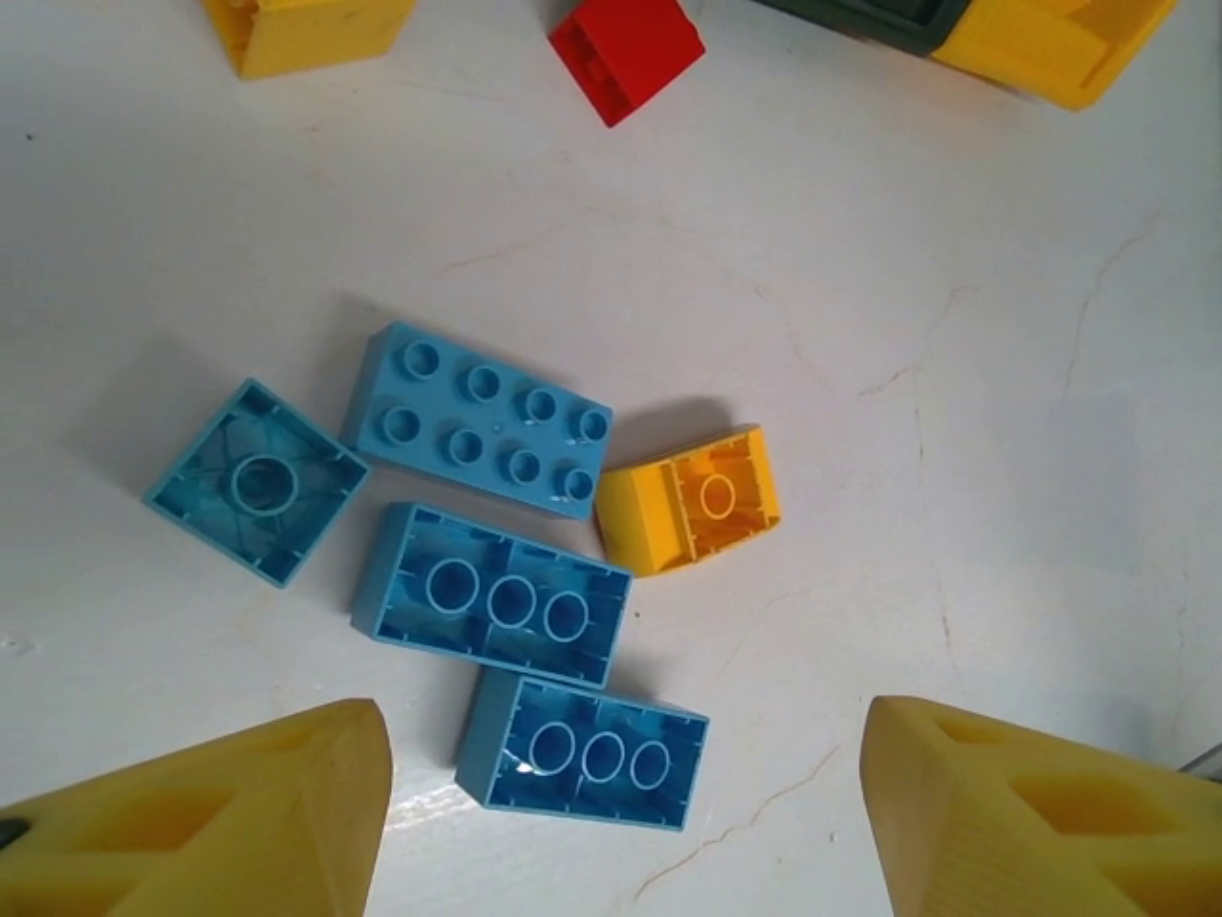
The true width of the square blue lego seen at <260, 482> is 3.0 centimetres.
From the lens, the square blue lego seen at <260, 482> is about 15.6 centimetres away.
